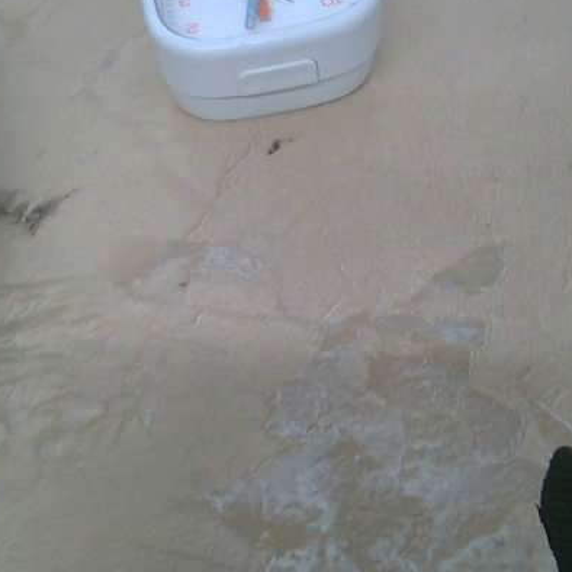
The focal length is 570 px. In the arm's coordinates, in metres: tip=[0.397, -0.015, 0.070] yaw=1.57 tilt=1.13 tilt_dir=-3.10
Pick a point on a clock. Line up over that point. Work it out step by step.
Clock: pixel (260, 9)
Going straight down, the gripper lands at: (280, 547)
Gap right in the image ≈ -0.003 m
Gap up in the image ≈ 0.183 m
Image right, in the arm's axes = (cos(yaw), sin(yaw)) = (cos(1.57), sin(1.57)) = (0.001, 1.000)
Image up, in the arm's axes = (-sin(yaw), cos(yaw)) = (-1.000, 0.001)
Move = gap right · image right + gap up · image up = -0.003 · (0.001, 1.000) + 0.183 · (-1.000, 0.001) = (-0.183, -0.003) m
Target = tip + move = (0.397, -0.015) + (-0.183, -0.003) = (0.214, -0.018) m
Distance to move = √((-0.183)² + (-0.003)²) = 0.183 m
Already lined up (within 0.02 m)? 0.183 ≥ 0.02, so no
